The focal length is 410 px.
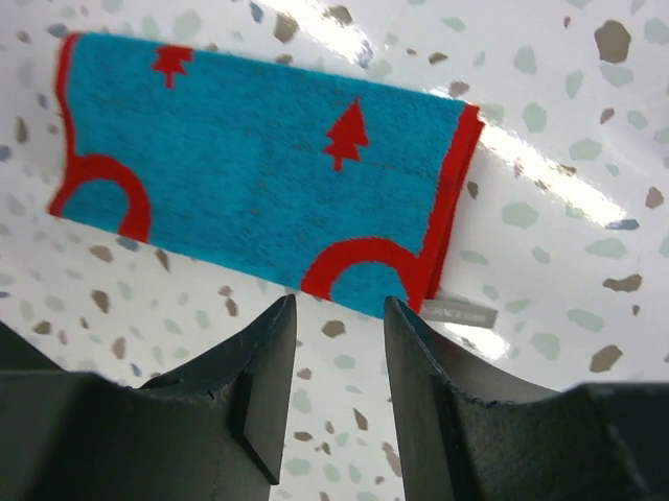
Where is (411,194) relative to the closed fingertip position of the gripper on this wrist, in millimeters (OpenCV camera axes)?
(39, -52, 75)

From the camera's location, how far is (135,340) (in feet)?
1.048

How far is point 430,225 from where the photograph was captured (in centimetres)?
22.5

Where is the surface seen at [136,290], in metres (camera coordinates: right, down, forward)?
(-0.156, 0.026, 0.309)

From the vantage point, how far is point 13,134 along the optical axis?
0.995 ft

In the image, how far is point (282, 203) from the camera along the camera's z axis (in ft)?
0.815

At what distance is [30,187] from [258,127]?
0.662 ft

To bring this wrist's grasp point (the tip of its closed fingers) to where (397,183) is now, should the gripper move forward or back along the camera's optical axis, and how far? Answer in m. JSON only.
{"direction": "forward", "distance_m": 0.076}

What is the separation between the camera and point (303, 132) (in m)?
0.236

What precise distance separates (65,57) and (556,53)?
0.288 metres

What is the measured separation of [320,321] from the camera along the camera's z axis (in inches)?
11.01

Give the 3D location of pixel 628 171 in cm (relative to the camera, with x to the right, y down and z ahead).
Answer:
(15.4, -4.6, 21.9)

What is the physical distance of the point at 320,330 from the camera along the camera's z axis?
11.07 inches

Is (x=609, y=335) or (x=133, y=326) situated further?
(x=133, y=326)

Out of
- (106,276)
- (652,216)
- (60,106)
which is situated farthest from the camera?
(106,276)

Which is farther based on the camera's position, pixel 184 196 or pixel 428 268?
pixel 184 196

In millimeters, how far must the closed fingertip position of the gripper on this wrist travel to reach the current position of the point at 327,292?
100

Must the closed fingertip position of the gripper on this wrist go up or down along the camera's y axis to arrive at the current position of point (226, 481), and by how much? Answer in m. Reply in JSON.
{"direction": "down", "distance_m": 0.020}

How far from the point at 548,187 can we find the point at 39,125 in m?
0.349

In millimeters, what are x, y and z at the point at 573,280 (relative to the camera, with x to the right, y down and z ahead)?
(134, 14, 237)

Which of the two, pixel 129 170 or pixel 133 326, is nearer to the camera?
pixel 129 170

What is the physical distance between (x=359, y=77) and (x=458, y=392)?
21.7cm

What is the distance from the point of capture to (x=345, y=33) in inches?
9.28

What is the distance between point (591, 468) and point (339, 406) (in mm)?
275

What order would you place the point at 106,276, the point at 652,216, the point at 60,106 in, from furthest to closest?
1. the point at 106,276
2. the point at 60,106
3. the point at 652,216

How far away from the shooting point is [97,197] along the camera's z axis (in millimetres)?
276

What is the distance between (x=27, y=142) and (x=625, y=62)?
0.391 meters
